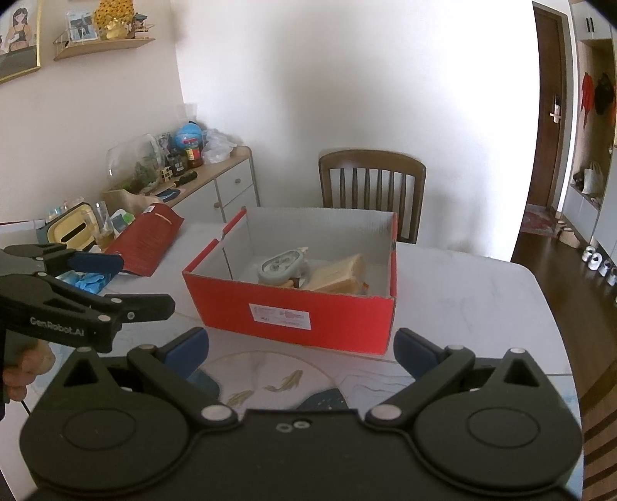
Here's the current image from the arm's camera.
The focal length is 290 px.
farther from camera (the tan wrapped block at (339, 276) vs the red box lid at (149, 241)) = the red box lid
farther from camera (the open red shoebox at (293, 308) vs the cluttered sideboard at (185, 181)) = the cluttered sideboard
farther from camera (the grey-blue oval gadget at (280, 266) vs the surface at (435, 352)) = the grey-blue oval gadget at (280, 266)
farther from camera (the surface at (373, 222) vs the surface at (411, 199)) = the surface at (411, 199)
farther from camera (the surface at (221, 55) vs the surface at (125, 47)) = the surface at (221, 55)
farther from camera (the surface at (97, 216) vs the surface at (405, 190)) = the surface at (405, 190)
the open red shoebox at (293, 308) → the red box lid at (149, 241) length = 0.462 m
